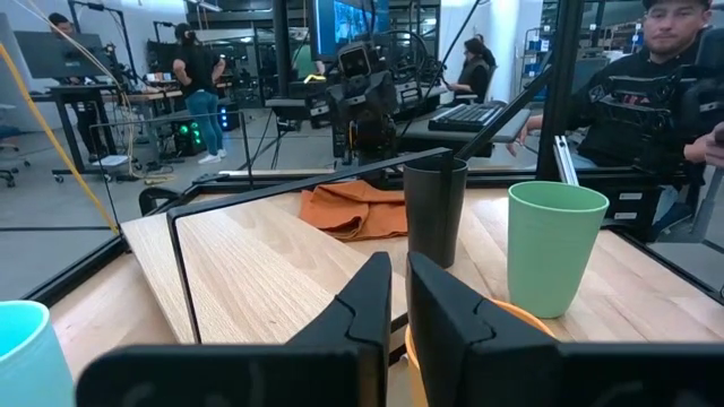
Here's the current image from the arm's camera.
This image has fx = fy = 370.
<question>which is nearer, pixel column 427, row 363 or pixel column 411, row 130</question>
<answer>Pixel column 427, row 363</answer>
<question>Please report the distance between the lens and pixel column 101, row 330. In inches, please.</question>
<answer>14.6 inches</answer>
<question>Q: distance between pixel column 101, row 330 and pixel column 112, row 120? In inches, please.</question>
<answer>170.6 inches</answer>
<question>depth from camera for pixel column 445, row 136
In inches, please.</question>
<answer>39.3 inches</answer>
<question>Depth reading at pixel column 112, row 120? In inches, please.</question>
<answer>150.7 inches</answer>
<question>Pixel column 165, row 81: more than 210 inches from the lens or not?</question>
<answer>No</answer>
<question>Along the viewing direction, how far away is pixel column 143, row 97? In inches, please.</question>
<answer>143.3 inches</answer>
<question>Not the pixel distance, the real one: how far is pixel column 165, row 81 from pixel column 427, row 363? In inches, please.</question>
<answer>179.0 inches</answer>
